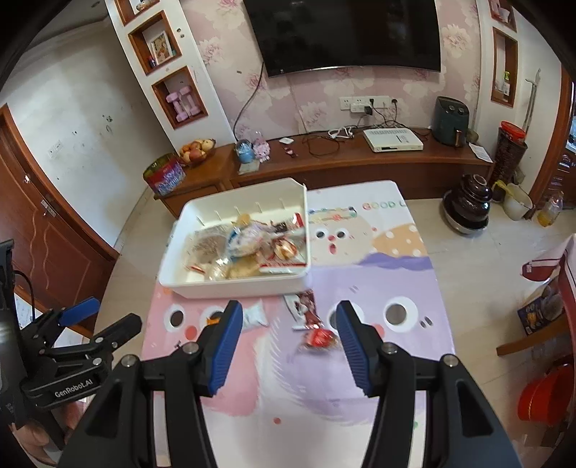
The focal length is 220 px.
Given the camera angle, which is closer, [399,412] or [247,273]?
[399,412]

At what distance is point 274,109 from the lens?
1.22 m

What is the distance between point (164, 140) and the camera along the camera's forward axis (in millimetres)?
2390

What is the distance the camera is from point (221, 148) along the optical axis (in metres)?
1.29

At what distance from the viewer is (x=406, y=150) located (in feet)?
3.44

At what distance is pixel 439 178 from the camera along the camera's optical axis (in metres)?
1.10

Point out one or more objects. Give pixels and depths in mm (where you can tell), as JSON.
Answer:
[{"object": "dark snack packet", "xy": [306, 306], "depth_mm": 369}, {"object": "brown pot", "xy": [466, 207], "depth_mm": 945}, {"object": "white bin", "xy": [230, 286], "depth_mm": 373}, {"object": "orange-and-white snack bar", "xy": [252, 314], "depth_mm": 384}, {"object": "small red wrapped candy", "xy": [319, 338], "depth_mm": 314}, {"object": "red bucket", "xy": [547, 394]}]

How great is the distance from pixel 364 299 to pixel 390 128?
1.26 metres

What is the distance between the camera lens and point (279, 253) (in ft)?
1.28

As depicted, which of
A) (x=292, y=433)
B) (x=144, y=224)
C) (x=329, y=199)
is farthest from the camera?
(x=144, y=224)

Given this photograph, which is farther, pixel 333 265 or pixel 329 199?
pixel 329 199

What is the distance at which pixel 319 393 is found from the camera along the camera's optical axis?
11.65 inches

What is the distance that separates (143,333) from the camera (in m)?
1.16

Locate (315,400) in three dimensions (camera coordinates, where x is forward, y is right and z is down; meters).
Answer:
(0.290, 0.042, 0.245)

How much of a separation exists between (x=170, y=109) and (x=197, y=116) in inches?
8.61

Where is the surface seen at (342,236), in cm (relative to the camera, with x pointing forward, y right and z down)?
(45.9, 11.4, -2.4)

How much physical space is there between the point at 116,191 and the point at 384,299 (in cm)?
250.7

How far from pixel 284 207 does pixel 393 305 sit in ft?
1.11
